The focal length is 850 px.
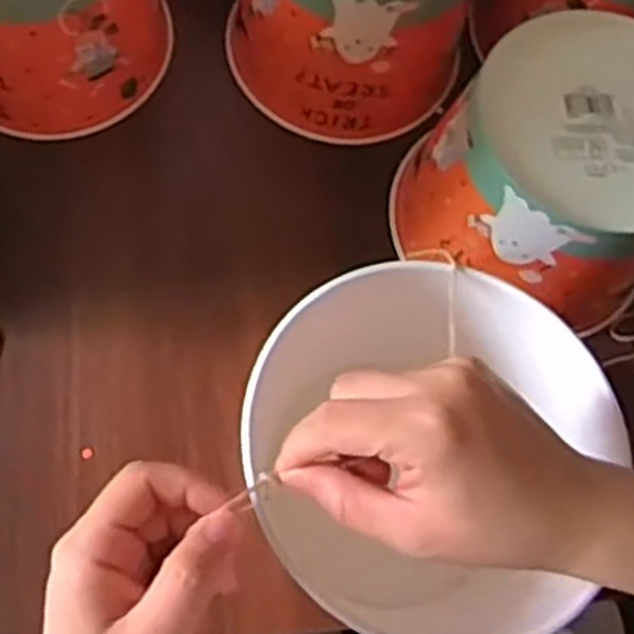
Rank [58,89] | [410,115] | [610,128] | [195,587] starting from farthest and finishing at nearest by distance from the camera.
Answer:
[410,115]
[58,89]
[610,128]
[195,587]

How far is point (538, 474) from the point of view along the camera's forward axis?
31.5cm

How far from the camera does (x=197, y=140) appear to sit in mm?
562

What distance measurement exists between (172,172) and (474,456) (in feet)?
1.059

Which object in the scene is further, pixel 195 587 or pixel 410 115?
pixel 410 115

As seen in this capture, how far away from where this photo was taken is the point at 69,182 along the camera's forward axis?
536mm

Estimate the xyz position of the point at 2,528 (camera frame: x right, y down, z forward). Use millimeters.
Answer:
(-177, 118, 478)

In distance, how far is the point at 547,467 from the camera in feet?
1.045

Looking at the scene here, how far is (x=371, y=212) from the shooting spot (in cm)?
56.3

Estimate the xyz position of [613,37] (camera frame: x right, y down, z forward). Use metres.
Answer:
(0.159, -0.151, 0.464)

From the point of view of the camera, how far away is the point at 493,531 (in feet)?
1.014

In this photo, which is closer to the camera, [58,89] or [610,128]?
[610,128]

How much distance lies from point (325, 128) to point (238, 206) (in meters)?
0.080

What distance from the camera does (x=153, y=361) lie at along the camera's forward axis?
1.694ft

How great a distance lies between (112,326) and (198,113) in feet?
0.526

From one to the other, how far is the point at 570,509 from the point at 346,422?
82 millimetres

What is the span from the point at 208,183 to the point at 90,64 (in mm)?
109

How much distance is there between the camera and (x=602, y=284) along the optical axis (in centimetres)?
49.2

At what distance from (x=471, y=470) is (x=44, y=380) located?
0.963 feet

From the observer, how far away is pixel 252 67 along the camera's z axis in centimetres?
56.6

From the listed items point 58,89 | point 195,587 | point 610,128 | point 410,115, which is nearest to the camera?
point 195,587

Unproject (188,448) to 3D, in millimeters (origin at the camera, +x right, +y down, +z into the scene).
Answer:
(-75, 76, 500)

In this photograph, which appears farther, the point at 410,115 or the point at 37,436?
the point at 410,115
